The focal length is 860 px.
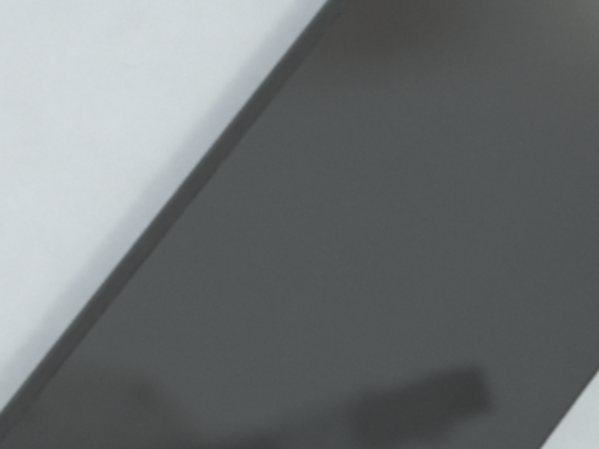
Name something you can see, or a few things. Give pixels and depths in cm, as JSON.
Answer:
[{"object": "phone", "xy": [415, 220], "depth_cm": 14.2}]

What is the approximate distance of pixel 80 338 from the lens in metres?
0.128

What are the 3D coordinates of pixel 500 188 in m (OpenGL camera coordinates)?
(0.033, 0.006, -0.145)

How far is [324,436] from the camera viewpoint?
5.55 inches

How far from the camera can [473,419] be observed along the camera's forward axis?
14.8cm

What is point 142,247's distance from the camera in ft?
0.429

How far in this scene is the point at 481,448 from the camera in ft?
0.489

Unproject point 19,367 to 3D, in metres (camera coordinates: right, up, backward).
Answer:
(-0.044, -0.023, -0.134)

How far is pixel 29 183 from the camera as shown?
0.132 m

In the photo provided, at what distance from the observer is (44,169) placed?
0.434 ft

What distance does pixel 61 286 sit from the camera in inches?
5.30
